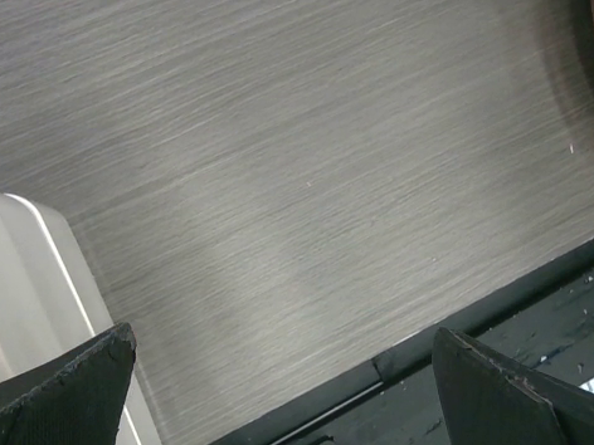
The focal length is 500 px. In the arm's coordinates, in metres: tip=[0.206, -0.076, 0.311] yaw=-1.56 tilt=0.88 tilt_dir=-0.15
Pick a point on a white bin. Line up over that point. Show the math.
White bin: at (9, 294)
Spot straight below the gripper: (228, 289)
Gap right in the image ≈ -0.115 m
Gap up in the image ≈ 0.006 m
Image right, in the arm's axes = (cos(yaw), sin(yaw)) = (cos(-1.56), sin(-1.56)) = (0.011, -1.000)
Image up, in the arm's axes = (-sin(yaw), cos(yaw)) = (1.000, 0.011)
Move = gap right * image right + gap up * image up = -0.115 * (0.011, -1.000) + 0.006 * (1.000, 0.011) = (0.005, 0.115) m
Goal = tip + move = (0.206, -0.076) + (0.005, 0.115) = (0.211, 0.039) m
Length of the move = sqrt(0.005^2 + 0.115^2) = 0.115 m
Lined up before moving (within 0.02 m)? 0.115 >= 0.02, so no
